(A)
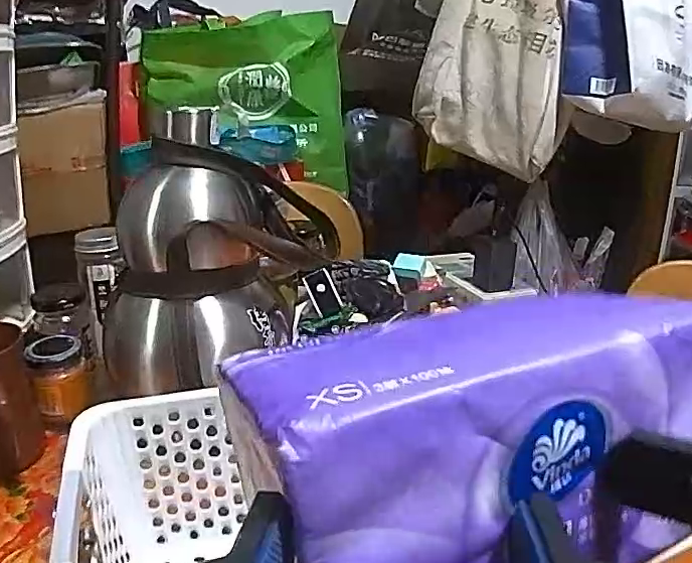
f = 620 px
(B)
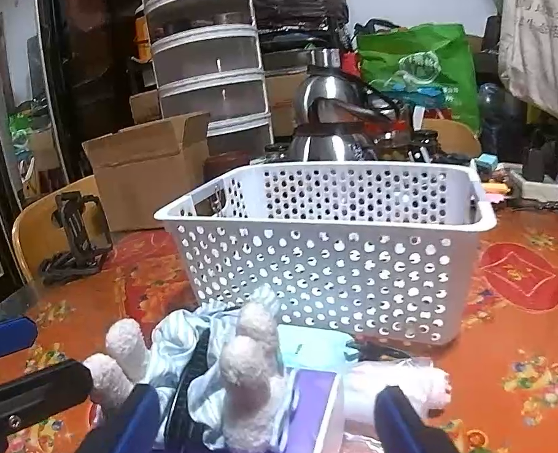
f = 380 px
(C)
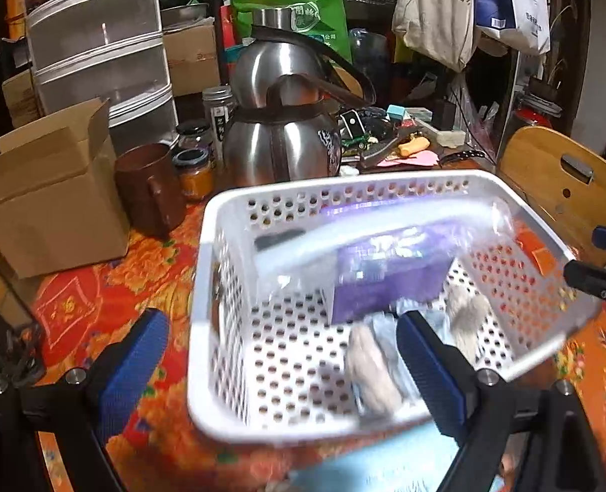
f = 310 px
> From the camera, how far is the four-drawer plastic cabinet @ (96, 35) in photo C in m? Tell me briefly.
Around 0.283 m.
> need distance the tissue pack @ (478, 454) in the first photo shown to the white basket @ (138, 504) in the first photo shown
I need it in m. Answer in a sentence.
I'd say 0.321 m.
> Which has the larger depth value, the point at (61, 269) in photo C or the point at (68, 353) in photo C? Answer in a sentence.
That's the point at (61, 269) in photo C.
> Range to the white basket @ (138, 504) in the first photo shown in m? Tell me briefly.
Somewhere near 0.368 m.
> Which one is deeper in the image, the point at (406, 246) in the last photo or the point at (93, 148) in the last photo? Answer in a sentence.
That's the point at (93, 148) in the last photo.
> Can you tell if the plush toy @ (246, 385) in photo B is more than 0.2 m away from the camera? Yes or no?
no
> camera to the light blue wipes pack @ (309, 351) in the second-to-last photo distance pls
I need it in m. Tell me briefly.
0.278 m, roughly.
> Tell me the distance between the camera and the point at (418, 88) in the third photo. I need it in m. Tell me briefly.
Close to 0.844 m.
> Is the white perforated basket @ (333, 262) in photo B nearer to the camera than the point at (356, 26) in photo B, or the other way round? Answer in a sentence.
Pretty sure it's the white perforated basket @ (333, 262) in photo B.
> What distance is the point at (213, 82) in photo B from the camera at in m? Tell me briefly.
Roughly 0.710 m.
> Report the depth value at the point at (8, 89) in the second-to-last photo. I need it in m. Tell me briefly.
Around 0.937 m.
